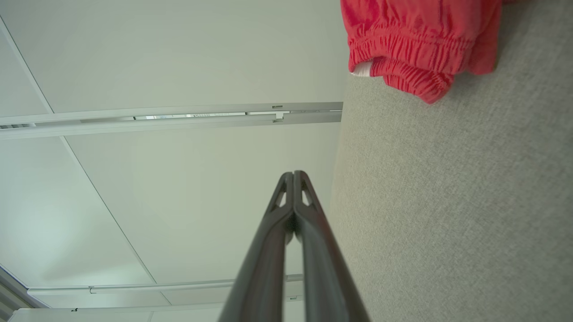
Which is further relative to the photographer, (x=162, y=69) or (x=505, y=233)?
(x=162, y=69)

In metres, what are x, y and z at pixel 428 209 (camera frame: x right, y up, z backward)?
(0.118, -0.041, -0.184)

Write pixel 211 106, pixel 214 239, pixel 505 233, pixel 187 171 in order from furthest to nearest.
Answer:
1. pixel 214 239
2. pixel 187 171
3. pixel 211 106
4. pixel 505 233

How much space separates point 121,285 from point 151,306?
28.5 cm

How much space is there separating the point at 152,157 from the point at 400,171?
2.711ft

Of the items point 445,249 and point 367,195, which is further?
point 367,195

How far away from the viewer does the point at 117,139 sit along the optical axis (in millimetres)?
736

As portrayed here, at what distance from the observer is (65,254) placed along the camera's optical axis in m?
1.024

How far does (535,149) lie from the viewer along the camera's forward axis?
0.107 m

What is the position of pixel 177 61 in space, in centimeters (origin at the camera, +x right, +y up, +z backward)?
(-32.2, 29.2, -63.9)

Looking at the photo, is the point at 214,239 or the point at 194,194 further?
the point at 214,239

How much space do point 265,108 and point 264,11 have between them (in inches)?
10.72

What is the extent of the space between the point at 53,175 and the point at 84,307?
3.685ft

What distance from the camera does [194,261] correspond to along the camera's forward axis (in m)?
1.165

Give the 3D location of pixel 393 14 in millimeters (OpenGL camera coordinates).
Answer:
(66, 91, -136)

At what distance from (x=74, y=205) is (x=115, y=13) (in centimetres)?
76.9

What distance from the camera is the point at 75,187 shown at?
0.814 m

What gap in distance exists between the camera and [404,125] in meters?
0.210

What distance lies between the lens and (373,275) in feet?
0.962

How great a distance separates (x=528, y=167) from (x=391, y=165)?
12.5cm

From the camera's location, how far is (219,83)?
68.6cm

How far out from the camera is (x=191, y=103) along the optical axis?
2.332ft

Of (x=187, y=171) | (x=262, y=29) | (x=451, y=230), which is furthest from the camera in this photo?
(x=187, y=171)
